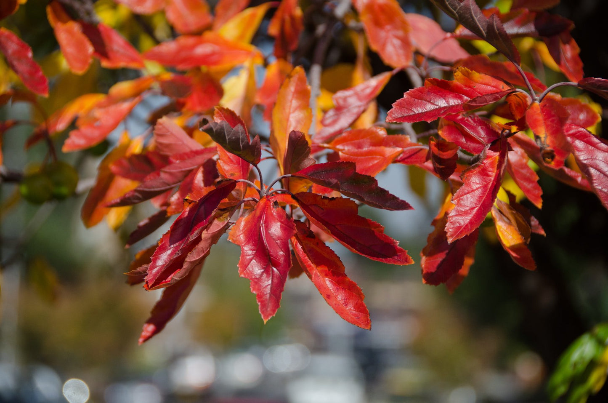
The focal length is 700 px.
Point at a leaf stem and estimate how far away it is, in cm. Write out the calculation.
Position in the image: (556, 86)
Opposite edges: (538, 97), (577, 83)
Size in the image = sqrt((577 - 538)^2 + (97 - 83)^2) = 41 px
Physical size ≈ 2.0 cm
Distance from the camera = focal length * physical size / size in the image = 700 * 2.0 / 41 = 34.1 cm
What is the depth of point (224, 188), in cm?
32.4
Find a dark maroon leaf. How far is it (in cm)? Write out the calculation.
Position in the image: (352, 184)
Opposite edges: (304, 169), (412, 207)
Size in the image = sqrt((412 - 304)^2 + (207 - 169)^2) = 114 px
Physical size ≈ 5.3 cm
Distance from the camera = focal length * physical size / size in the image = 700 * 5.3 / 114 = 32.5 cm
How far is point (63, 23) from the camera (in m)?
0.47
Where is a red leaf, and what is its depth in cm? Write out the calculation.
Position in the image: (264, 252)
Opposite edges: (262, 198), (267, 319)
Size in the image = sqrt((267 - 262)^2 + (319 - 198)^2) = 121 px
Physical size ≈ 5.6 cm
Distance from the camera = focal length * physical size / size in the image = 700 * 5.6 / 121 = 32.4 cm
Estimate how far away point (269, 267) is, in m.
0.32
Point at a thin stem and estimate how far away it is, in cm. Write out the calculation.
Position in the image: (525, 80)
Opposite edges: (512, 60), (535, 99)
Size in the image = sqrt((535 - 512)^2 + (99 - 60)^2) = 45 px
Physical size ≈ 2.2 cm
Distance from the camera = focal length * physical size / size in the image = 700 * 2.2 / 45 = 34.2 cm
